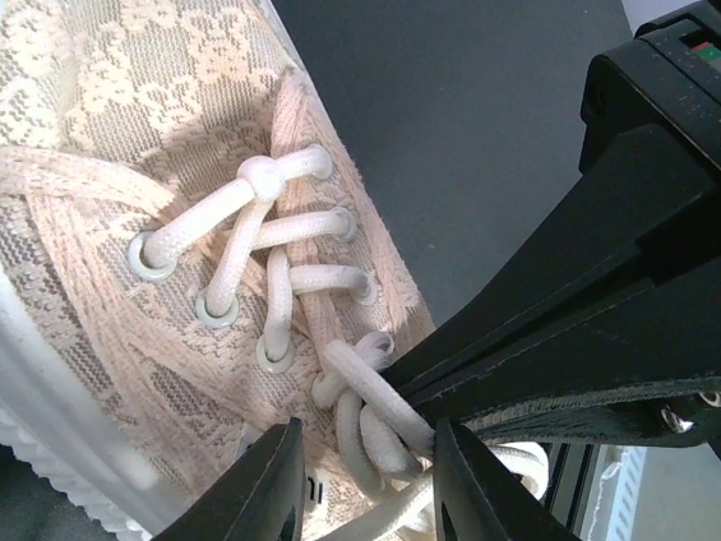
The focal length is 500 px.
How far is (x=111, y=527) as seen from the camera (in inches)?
4.46

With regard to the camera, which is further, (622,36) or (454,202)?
(622,36)

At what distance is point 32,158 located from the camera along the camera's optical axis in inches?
3.09

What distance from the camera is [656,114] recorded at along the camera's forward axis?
0.09 meters

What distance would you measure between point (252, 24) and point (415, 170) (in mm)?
124

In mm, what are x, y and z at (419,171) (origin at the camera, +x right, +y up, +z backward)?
(27, 45, -227)

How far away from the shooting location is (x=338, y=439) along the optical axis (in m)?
0.10

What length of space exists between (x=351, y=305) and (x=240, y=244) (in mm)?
30

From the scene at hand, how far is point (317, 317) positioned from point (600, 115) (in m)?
0.08

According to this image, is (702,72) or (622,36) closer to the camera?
(702,72)

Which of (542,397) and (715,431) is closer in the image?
(542,397)

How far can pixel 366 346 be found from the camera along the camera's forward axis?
0.352 ft

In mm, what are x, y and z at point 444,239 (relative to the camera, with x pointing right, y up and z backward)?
(39, 14, -234)

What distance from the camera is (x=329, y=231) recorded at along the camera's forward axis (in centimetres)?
11.4

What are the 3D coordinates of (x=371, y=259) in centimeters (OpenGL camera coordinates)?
(0.3, 0.3, -12.4)

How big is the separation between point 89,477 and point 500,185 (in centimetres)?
24.2

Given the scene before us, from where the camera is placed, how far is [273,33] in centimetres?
11.6

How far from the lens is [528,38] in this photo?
0.33 metres

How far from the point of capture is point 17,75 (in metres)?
0.08

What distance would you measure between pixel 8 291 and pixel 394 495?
74 millimetres

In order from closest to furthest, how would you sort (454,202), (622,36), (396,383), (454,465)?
(454,465) → (396,383) → (454,202) → (622,36)

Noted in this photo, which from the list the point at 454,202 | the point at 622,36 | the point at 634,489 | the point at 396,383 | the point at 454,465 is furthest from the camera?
the point at 622,36
